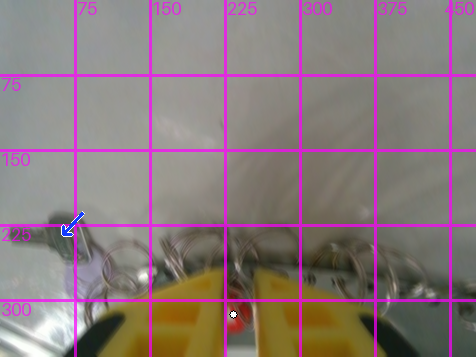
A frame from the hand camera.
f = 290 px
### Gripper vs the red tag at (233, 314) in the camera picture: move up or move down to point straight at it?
Down.

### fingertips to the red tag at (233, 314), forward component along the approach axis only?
0.3 inches.

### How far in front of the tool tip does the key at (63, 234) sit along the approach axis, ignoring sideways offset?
1.4 inches.

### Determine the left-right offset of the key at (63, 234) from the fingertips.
Left: 3.2 inches.

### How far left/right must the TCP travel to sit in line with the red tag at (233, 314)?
Left: 0.1 inches.

